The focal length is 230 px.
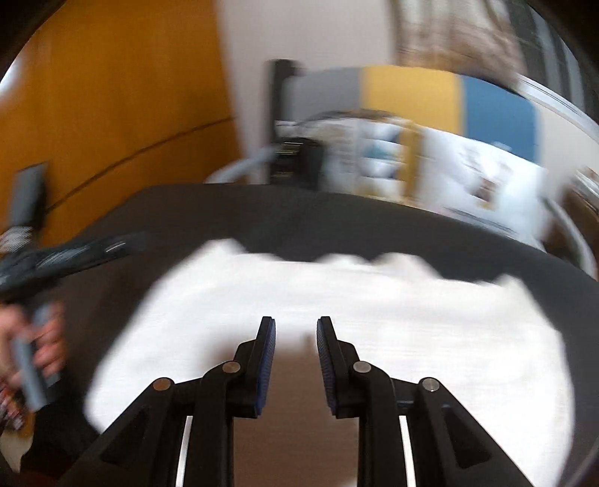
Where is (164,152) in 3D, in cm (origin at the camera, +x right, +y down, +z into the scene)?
(-63.8, -53.1, 90.9)

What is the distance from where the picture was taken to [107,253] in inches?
6.27

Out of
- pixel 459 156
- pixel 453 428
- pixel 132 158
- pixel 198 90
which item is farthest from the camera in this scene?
pixel 198 90

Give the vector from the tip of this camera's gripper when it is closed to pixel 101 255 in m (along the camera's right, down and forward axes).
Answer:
(-0.171, -0.041, 0.022)

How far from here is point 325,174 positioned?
2.595 ft

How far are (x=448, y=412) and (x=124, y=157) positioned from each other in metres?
1.165

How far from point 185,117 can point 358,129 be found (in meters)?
0.889

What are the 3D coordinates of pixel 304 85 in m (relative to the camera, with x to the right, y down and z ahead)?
(0.044, -0.759, 0.794)

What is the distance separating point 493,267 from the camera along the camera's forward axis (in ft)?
0.794

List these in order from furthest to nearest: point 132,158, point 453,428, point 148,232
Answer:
1. point 132,158
2. point 148,232
3. point 453,428

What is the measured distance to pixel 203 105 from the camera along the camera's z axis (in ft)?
3.298

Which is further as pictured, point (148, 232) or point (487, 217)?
point (487, 217)

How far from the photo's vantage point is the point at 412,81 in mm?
577

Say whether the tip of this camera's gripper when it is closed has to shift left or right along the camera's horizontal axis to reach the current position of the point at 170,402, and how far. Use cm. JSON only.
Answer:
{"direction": "left", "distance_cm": 4.1}

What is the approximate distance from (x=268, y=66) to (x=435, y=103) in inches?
32.10

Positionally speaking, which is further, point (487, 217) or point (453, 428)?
point (487, 217)

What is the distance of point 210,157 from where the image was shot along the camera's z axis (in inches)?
46.62

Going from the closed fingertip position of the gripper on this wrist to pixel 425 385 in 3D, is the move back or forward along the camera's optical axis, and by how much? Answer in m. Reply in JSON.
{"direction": "back", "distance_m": 0.067}

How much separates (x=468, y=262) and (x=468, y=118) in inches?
27.18

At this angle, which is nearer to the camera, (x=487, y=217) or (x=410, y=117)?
(x=487, y=217)

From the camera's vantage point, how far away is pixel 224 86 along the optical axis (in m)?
1.069

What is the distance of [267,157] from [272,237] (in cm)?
64.8

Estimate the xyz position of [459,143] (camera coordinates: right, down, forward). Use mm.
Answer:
(536, -381, 534)

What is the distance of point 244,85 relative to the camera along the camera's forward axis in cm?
107.8

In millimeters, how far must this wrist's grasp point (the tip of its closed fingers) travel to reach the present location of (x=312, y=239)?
219

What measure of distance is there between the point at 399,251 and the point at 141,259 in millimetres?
416

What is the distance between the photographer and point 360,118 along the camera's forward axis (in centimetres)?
67.2
